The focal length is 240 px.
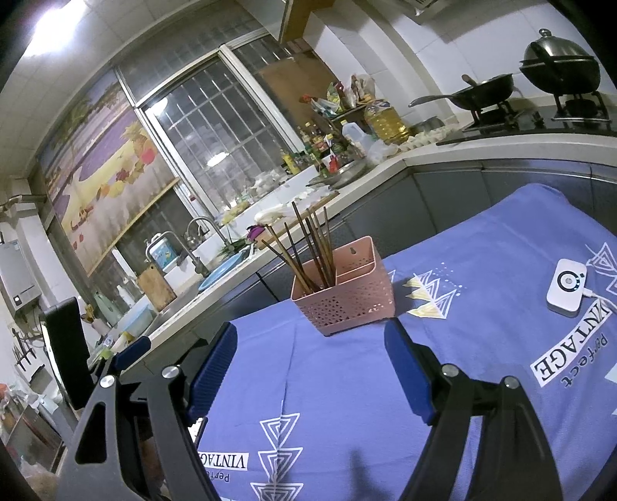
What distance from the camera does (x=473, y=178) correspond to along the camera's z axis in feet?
1.892

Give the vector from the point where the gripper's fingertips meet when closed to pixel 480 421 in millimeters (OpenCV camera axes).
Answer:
(181, 134, 34)

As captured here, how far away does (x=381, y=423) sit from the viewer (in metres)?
0.240

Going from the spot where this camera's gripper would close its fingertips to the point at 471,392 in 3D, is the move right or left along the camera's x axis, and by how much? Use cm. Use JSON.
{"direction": "right", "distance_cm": 5.5}

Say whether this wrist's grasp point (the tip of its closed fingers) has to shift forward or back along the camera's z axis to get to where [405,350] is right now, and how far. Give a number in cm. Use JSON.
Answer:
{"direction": "back", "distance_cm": 3.7}

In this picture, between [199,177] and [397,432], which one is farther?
[199,177]

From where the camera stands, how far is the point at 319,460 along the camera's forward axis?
0.768 feet

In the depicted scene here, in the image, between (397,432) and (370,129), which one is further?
(370,129)

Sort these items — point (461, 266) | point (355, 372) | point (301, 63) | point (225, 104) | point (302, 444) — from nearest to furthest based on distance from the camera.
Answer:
point (302, 444) < point (355, 372) < point (461, 266) < point (301, 63) < point (225, 104)

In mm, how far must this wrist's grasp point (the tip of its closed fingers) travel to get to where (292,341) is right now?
385

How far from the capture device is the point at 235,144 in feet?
4.520

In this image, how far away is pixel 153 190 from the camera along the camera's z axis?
117.8 cm

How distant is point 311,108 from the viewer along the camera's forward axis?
4.097ft

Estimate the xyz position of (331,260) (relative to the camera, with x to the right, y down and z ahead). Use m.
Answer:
(0.037, -0.005, 0.432)

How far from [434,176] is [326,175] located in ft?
2.103

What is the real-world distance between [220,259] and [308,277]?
917mm

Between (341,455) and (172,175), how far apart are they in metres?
1.525

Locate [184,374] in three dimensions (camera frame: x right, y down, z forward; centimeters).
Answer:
(-4.9, 4.3, 7.5)

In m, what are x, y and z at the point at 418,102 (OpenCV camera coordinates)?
(0.310, -0.469, 0.522)

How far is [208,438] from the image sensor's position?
0.352 m

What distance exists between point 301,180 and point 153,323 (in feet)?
3.951

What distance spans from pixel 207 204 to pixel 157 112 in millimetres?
846

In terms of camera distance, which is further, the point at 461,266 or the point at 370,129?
the point at 370,129

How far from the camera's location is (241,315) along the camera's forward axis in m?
0.885

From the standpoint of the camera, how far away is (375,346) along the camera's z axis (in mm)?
355

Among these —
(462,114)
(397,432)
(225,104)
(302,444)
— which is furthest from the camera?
(225,104)

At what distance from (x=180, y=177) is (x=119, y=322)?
1115 millimetres
